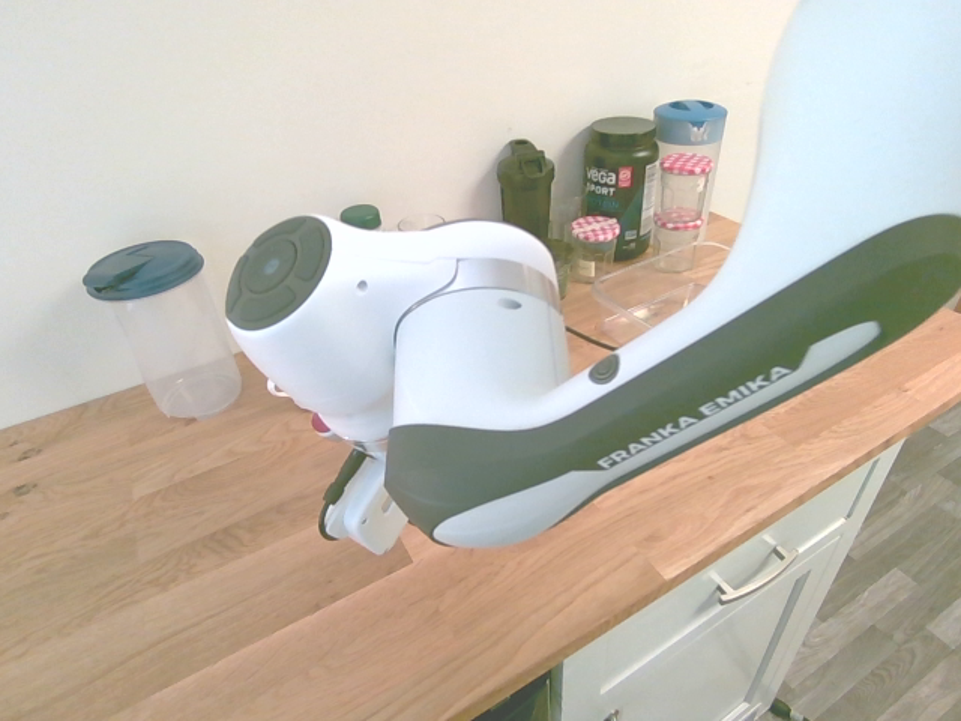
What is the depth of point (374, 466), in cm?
42.7
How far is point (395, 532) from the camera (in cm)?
46.5
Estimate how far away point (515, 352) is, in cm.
27.9
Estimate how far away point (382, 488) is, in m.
0.425
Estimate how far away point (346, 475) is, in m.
0.410
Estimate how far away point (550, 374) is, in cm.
28.2
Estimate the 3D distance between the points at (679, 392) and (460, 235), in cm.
14.9
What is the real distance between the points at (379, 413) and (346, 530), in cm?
11.2
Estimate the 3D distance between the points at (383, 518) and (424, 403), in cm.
19.9
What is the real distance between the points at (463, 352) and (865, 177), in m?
0.166
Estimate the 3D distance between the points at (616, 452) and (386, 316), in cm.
13.9
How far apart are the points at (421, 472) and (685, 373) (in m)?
0.118
